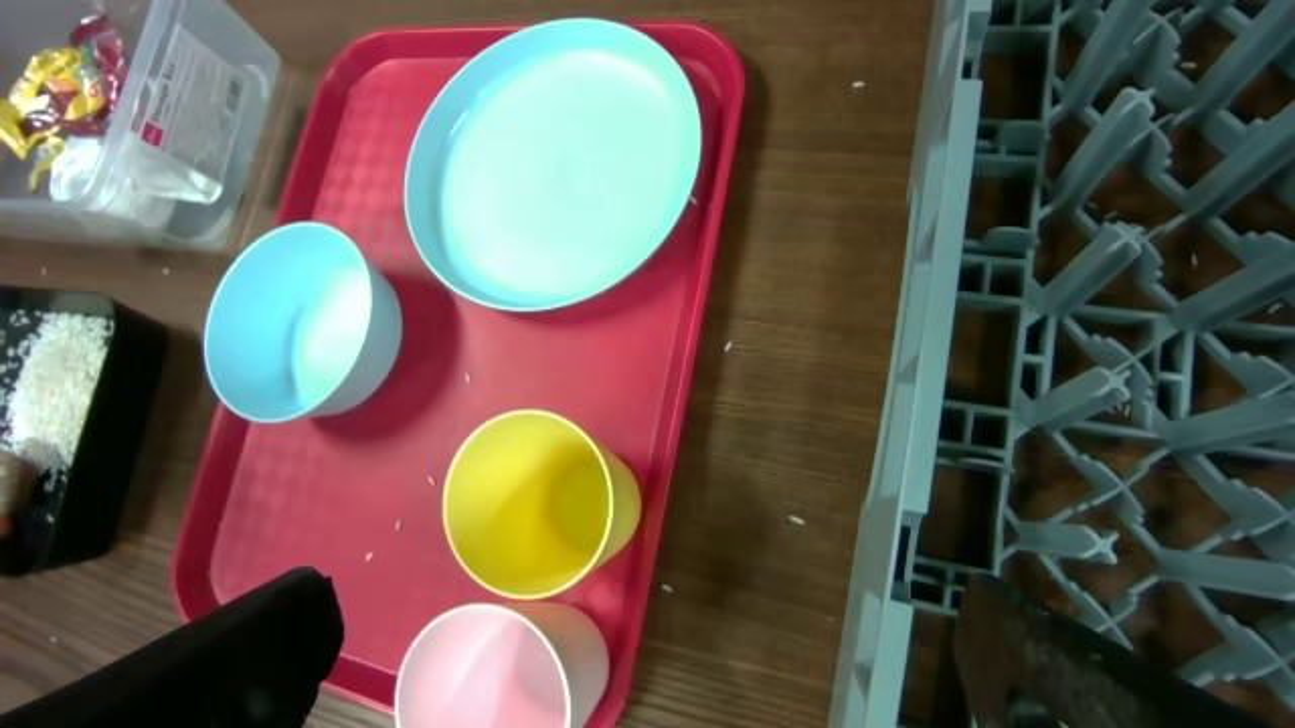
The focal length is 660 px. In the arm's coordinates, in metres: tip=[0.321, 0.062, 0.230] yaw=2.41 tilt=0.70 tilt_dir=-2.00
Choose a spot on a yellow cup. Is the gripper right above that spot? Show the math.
Yellow cup: pixel (541, 492)
Going straight down, the gripper lands at: (762, 546)
Offset right in the picture ≈ -0.108 m
Offset up in the picture ≈ 0.025 m
Picture right, in the arm's axes = (cos(yaw), sin(yaw)) = (cos(2.41), sin(2.41)) = (-0.744, 0.668)
Picture up, in the arm's axes = (-sin(yaw), cos(yaw)) = (-0.668, -0.744)
Move = offset right × picture right + offset up × picture up = -0.108 × (-0.744, 0.668) + 0.025 × (-0.668, -0.744) = (0.064, -0.091) m
Goal = tip + move = (0.321, 0.062) + (0.064, -0.091) = (0.385, -0.029) m
Length of the move = √(0.064² + (-0.091)²) = 0.111 m
Lined up (within 0.02 m)? 0.111 ≥ 0.02, so no
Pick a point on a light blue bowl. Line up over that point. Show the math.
Light blue bowl: pixel (555, 154)
Going straight down, the gripper lands at: (762, 546)
Offset right in the picture ≈ -0.116 m
Offset up in the picture ≈ 0.228 m
Picture right, in the arm's axes = (cos(yaw), sin(yaw)) = (cos(2.41), sin(2.41)) = (-0.744, 0.668)
Picture up, in the arm's axes = (-sin(yaw), cos(yaw)) = (-0.668, -0.744)
Move = offset right × picture right + offset up × picture up = -0.116 × (-0.744, 0.668) + 0.228 × (-0.668, -0.744) = (-0.066, -0.247) m
Goal = tip + move = (0.321, 0.062) + (-0.066, -0.247) = (0.255, -0.185) m
Length of the move = √((-0.066)² + (-0.247)²) = 0.256 m
Lined up already (within 0.02 m)? 0.256 ≥ 0.02, so no
